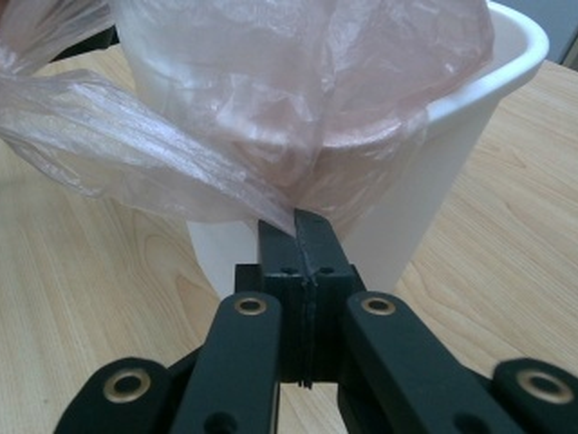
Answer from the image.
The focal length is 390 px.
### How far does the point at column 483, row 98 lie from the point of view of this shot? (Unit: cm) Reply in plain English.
The point at column 483, row 98 lies at roughly 12.7 cm from the camera.

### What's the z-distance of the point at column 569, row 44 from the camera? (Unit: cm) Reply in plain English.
The point at column 569, row 44 lies at roughly 132.9 cm from the camera.

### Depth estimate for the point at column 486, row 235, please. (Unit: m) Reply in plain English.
The point at column 486, row 235 sits 0.284 m from the camera.

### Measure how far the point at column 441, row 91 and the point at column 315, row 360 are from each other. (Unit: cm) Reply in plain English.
The point at column 441, row 91 and the point at column 315, row 360 are 8.7 cm apart.

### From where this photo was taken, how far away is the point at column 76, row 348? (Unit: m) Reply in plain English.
The point at column 76, row 348 is at a depth of 0.214 m.

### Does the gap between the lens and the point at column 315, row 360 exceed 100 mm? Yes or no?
No.

